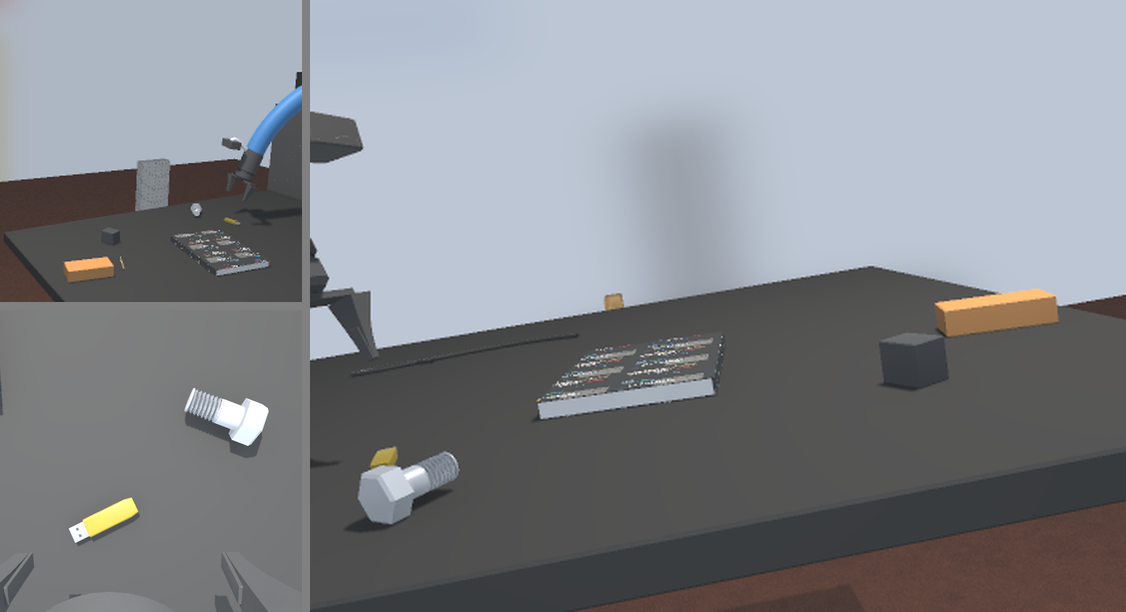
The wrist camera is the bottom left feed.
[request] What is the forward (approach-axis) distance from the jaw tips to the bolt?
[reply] About 87 millimetres
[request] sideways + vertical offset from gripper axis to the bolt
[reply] Right: 73 millimetres, then up: 67 millimetres
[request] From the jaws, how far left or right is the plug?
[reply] Left: 22 millimetres
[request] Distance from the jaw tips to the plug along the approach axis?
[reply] About 71 millimetres
